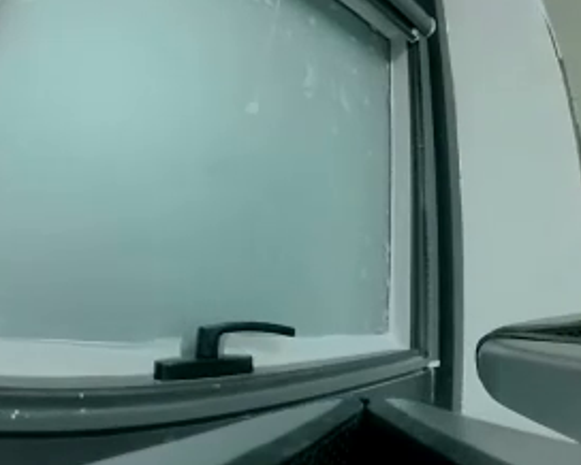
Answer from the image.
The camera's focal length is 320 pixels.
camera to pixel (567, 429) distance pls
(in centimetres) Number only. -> 6.5
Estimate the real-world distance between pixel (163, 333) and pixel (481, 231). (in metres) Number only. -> 0.705
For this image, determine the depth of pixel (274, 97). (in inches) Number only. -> 25.5
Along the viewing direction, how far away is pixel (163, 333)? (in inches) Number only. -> 19.2
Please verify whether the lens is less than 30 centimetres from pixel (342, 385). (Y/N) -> N.
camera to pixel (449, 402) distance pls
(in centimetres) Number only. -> 63.7
